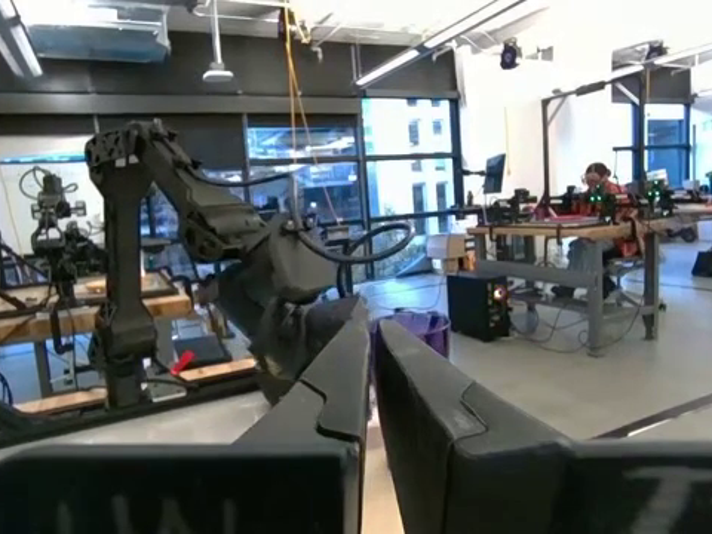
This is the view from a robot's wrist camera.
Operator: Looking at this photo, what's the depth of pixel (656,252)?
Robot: 312.5 cm
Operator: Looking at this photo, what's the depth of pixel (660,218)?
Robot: 315.6 cm
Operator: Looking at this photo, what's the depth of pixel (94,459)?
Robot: 3.4 cm
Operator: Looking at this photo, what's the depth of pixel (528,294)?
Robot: 344.6 cm
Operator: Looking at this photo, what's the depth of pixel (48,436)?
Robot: 63.1 cm
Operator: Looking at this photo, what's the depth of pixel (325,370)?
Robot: 7.9 cm
